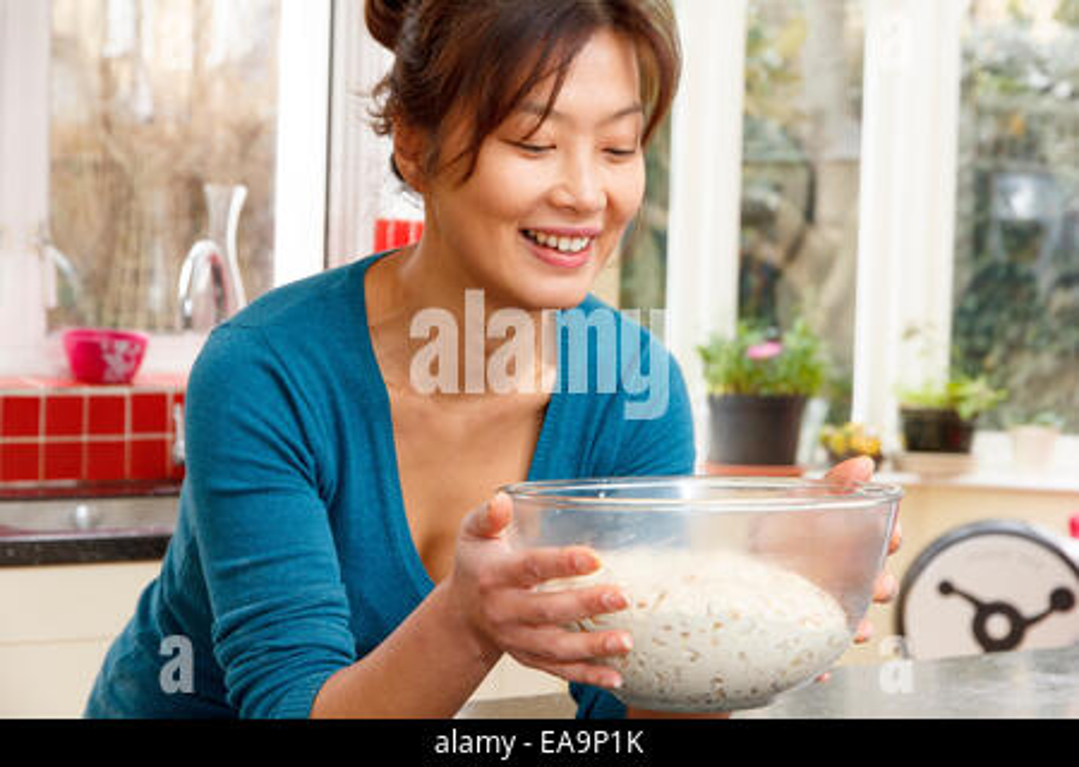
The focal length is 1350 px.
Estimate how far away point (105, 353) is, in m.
3.055
